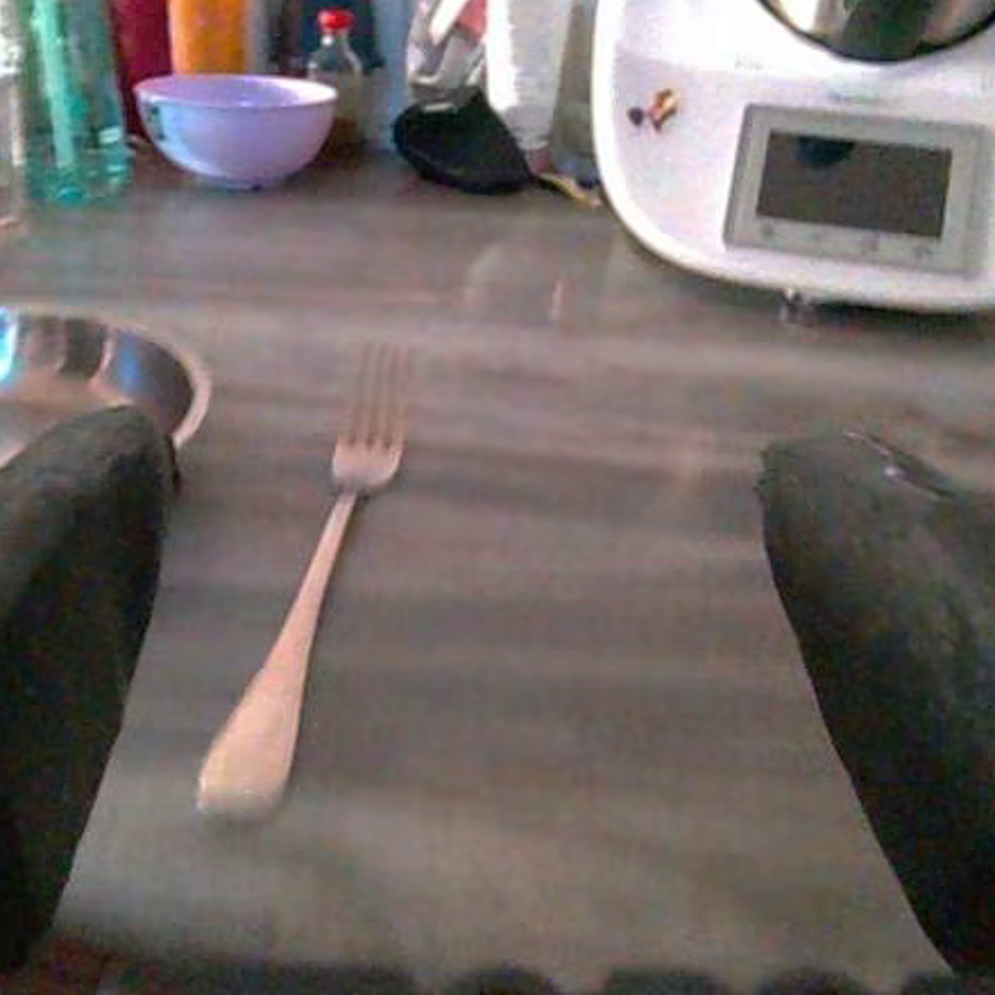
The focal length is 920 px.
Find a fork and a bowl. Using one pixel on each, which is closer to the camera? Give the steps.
Fork: at (250, 758), depth ~ 19.8 cm
Bowl: at (243, 132), depth ~ 59.6 cm
Compare the depths: 19.8 < 59.6
Closer: fork
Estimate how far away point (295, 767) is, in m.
0.199
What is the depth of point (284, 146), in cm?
61.3
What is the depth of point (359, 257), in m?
0.521
